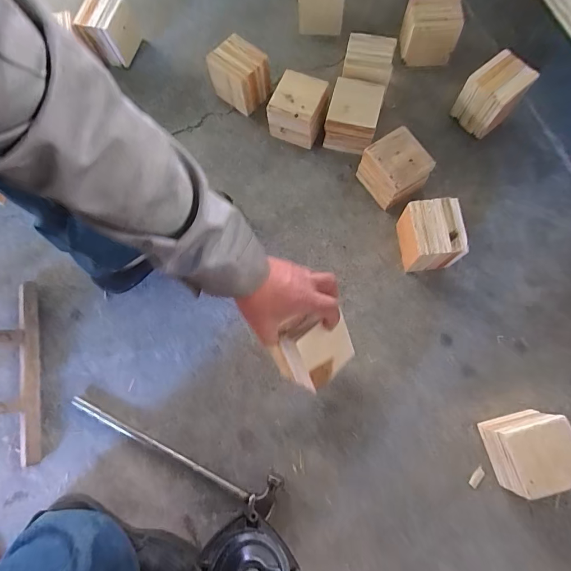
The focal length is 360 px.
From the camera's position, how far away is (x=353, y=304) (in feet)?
2.091

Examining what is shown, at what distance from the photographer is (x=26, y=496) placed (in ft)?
1.915

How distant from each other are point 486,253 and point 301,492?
0.525 m

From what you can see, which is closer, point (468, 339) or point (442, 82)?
point (468, 339)

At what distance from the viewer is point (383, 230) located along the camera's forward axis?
26.70 inches

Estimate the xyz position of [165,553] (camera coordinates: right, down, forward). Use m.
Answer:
(-0.172, 0.384, 0.513)

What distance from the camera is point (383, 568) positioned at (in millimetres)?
535

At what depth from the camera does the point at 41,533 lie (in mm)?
468

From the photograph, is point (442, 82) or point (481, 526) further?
point (442, 82)

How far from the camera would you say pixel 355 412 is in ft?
1.943

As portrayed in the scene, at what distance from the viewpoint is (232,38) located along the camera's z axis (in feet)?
2.316

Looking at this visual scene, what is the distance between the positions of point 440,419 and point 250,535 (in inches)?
14.65

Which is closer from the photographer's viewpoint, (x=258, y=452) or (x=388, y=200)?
(x=258, y=452)

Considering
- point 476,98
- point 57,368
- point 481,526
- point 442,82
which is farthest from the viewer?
point 442,82

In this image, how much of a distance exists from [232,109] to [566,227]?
71.0 cm

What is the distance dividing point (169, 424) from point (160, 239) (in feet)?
1.251

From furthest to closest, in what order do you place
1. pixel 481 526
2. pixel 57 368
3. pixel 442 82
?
pixel 442 82
pixel 57 368
pixel 481 526

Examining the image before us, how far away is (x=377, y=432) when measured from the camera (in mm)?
586

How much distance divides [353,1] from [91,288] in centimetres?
95.6

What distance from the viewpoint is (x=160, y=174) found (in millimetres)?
316

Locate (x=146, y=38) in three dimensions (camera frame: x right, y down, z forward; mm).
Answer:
(-326, -577, 839)

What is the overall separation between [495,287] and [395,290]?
0.588 ft

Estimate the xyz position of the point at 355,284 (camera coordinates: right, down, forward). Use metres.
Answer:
(0.127, -0.002, 0.646)
